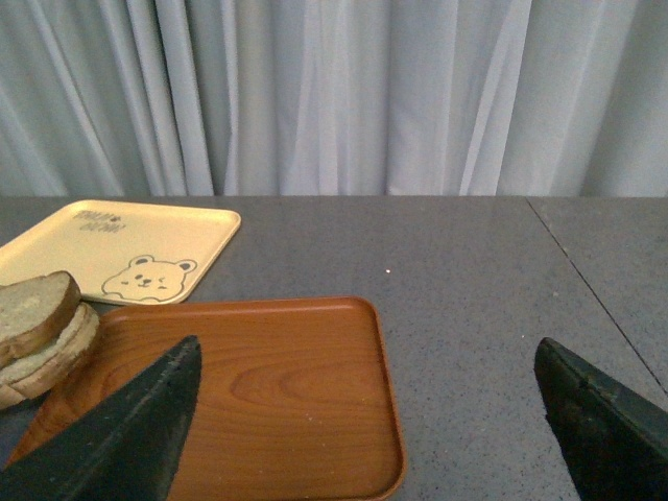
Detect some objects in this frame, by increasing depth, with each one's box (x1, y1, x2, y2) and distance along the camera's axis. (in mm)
1. bread slice: [0, 303, 99, 409]; 319 mm
2. bread slice: [0, 271, 81, 367]; 361 mm
3. brown wooden tray: [9, 297, 406, 501]; 369 mm
4. yellow tray: [0, 200, 241, 305]; 574 mm
5. white curtain: [0, 0, 668, 196]; 653 mm

